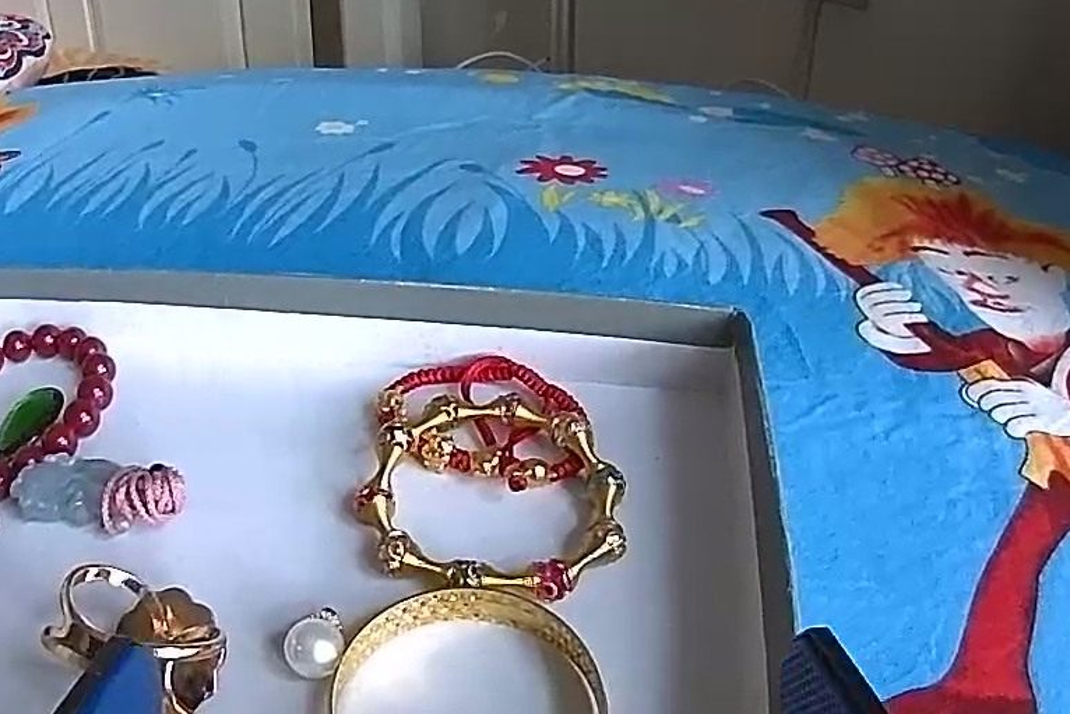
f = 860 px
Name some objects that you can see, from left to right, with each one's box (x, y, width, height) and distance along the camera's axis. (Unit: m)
1. white pearl earring: [282, 608, 63, 72], 0.185 m
2. gold bamboo bracelet: [353, 394, 274, 208], 0.211 m
3. red string bracelet: [377, 354, 211, 136], 0.236 m

